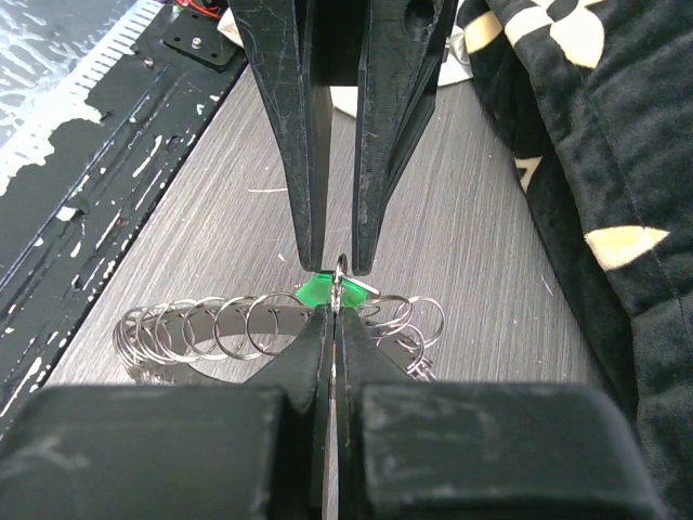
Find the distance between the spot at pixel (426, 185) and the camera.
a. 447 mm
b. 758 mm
a.
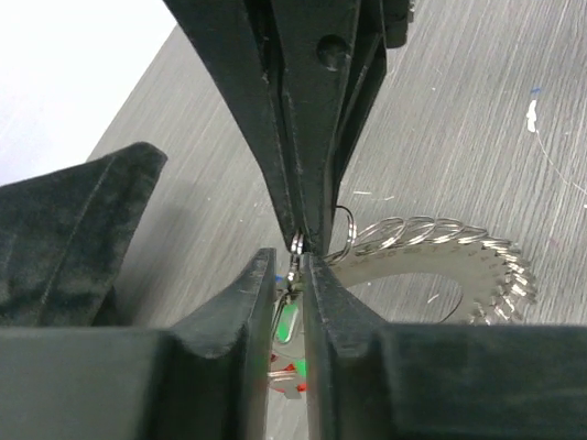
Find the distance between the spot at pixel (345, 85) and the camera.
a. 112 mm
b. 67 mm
a.
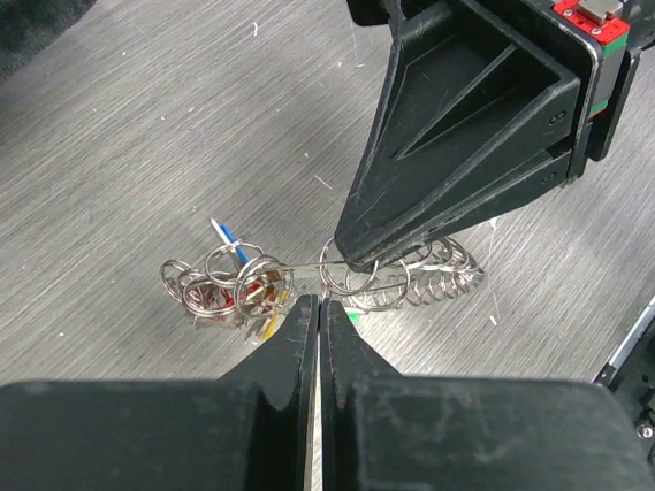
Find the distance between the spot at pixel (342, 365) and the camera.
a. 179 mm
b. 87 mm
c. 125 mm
b.
